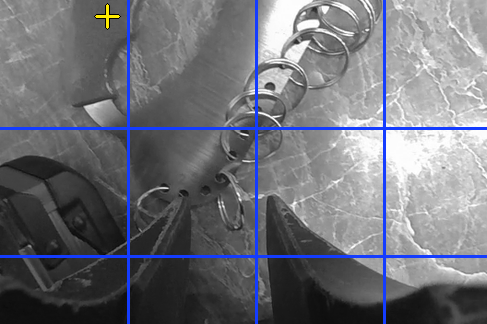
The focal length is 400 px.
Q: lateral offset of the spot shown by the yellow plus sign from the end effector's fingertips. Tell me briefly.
45 mm left.
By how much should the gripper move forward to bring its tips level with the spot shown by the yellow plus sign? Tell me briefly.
55 mm along the approach axis.
